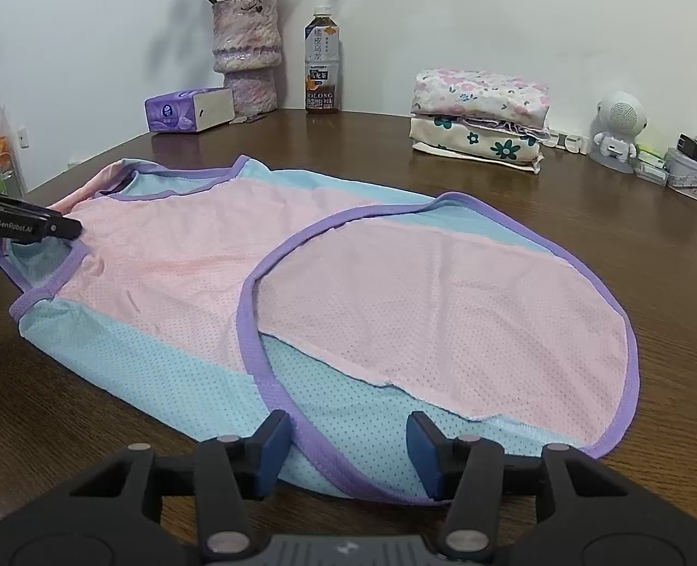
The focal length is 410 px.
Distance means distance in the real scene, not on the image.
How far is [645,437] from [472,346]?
10.7 cm

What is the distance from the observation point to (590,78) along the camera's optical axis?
551mm

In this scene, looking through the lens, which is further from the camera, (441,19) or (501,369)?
(441,19)

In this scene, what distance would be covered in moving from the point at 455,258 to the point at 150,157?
0.471m

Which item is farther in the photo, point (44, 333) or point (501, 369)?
point (44, 333)

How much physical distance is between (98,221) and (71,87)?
109.5 cm

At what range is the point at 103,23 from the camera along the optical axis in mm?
833

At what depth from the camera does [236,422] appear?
0.542ft

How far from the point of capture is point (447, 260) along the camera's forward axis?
0.909 feet

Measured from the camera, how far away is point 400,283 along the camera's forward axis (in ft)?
0.832

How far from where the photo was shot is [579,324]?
0.724 ft

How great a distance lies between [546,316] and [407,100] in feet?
1.979

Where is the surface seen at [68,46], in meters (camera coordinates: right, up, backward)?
(-0.880, 0.783, -0.910)

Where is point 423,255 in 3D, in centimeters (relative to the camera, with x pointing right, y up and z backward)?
(5.2, 1.9, -28.1)

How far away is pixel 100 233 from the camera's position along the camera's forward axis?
319mm

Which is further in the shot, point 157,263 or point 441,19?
point 441,19

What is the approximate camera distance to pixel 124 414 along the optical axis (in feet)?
0.557

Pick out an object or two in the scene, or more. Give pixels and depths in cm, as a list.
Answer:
- purple tissue box (189, 110): 60.2 cm
- tea bottle (323, 69): 67.1 cm
- brown table (679, 392): 17.5 cm
